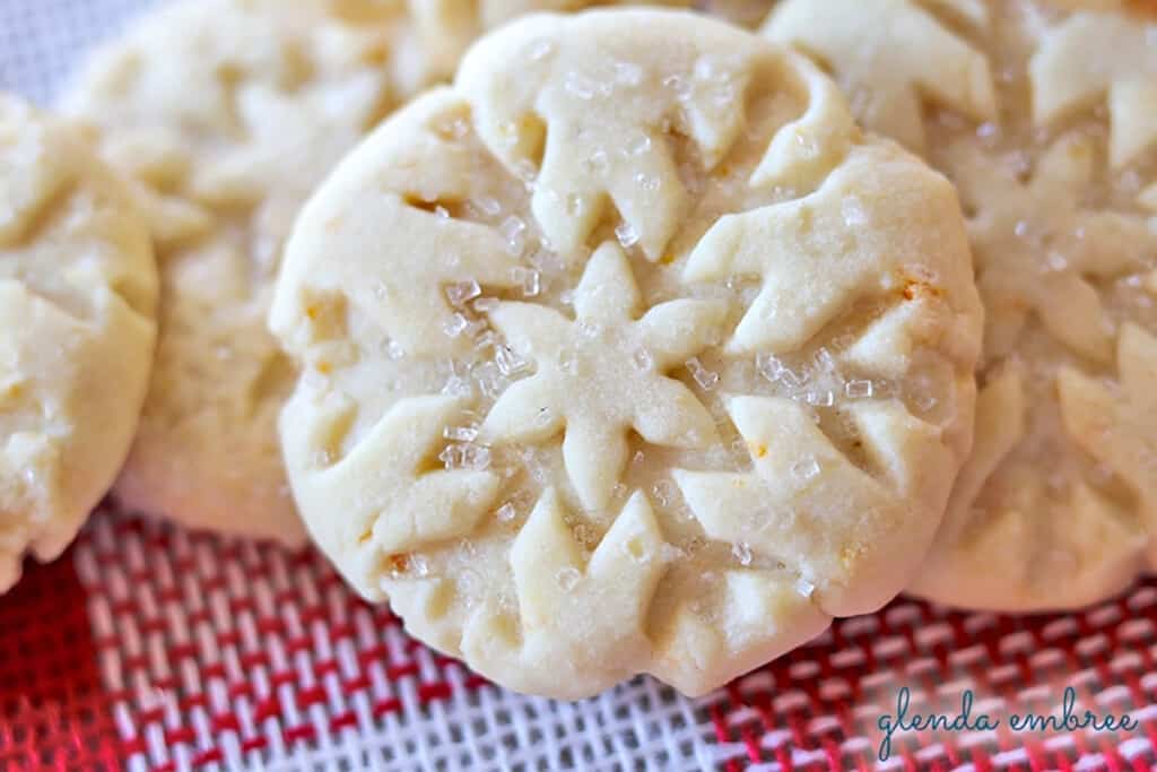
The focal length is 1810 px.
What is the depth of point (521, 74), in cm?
17.0
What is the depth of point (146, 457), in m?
0.178
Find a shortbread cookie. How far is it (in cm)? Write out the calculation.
Position in the image: (629, 357)
Opposite edges: (283, 427), (971, 283)
Span in the image = √((971 - 283)² + (427 - 283)²) = 703 px
True span ≈ 6.3 cm
Depth = focal length · true span / span in the image = 1810 · 6.3 / 703 = 16.2 cm
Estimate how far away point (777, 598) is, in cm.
15.6
